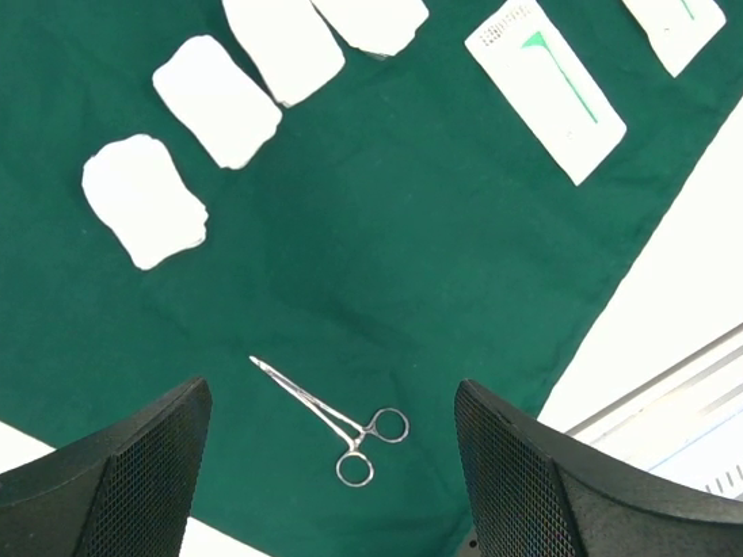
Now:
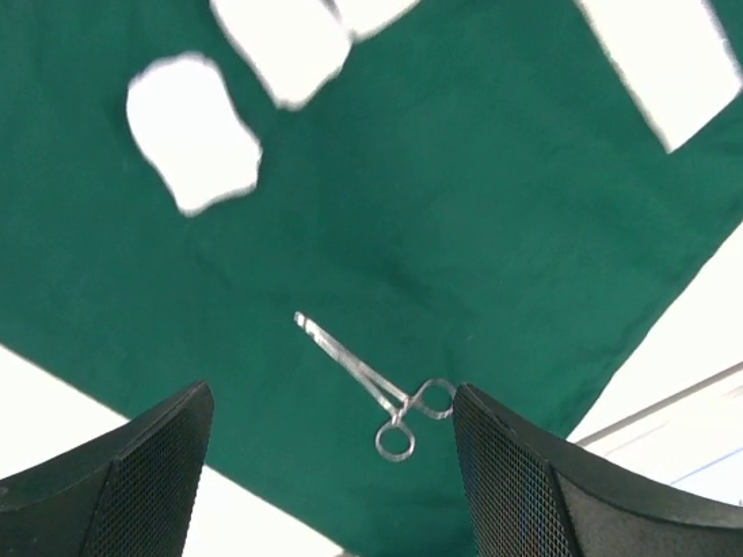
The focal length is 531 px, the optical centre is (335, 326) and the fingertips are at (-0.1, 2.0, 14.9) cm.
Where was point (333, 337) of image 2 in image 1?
[287, 375]
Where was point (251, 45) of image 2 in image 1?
[193, 122]
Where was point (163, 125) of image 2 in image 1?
[117, 195]
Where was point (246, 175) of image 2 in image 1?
[195, 233]
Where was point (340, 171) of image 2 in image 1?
[281, 223]
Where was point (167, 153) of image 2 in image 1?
[122, 219]
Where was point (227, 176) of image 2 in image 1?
[178, 235]
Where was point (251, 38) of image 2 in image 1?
[192, 117]
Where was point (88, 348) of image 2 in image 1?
[55, 404]
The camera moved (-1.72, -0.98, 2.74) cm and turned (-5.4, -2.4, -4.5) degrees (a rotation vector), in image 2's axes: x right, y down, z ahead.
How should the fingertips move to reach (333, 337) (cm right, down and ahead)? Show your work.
Match in image 1: (287, 375)
Lens distortion: small
Corrected for the turn = (287, 375) rotated by (5.4, 2.4, 4.5) degrees = (308, 322)
Disparity in x = 308 - 333 = -25 px
Pixels from centre = 308 - 335 = -27 px
Depth = (focal length * move right - pixels from centre * move ahead) / disparity = (531 * (-1.72) - (-27) * 2.74) / (-25) = (-913.32 - (-73.98)) / (-25) = -839.34 / (-25) = 33.6 cm
Right of the camera = (x - centre x) * depth / focal length = (333 - 335) * 33.6 / 531 = -0.1 cm
Down from the camera = (y - centre y) * depth / focal length = (337 - 326) * 33.6 / 531 = 0.7 cm
From the fingertips = (right, down, depth) - fingertips = (-0.1, 0.7, 33.6) - (-0.1, 2.0, 14.9) = (0.0, -1.3, 18.7) cm
Is that point where the fingertips would close? no
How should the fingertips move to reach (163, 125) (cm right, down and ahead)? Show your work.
Match in image 1: (117, 195)
Lens distortion: small, but there's too little parallax to triangulate reliably
Depth by eye ~ 28.7 cm
Right of the camera ~ -9.4 cm
Down from the camera ~ -11.0 cm
From the fingertips = (right, down, depth) - fingertips = (-9.4, -11.0, 28.7) - (-0.1, 2.0, 14.9) = (-9.3, -13.0, 13.8) cm
Is that point where the fingertips would close? no
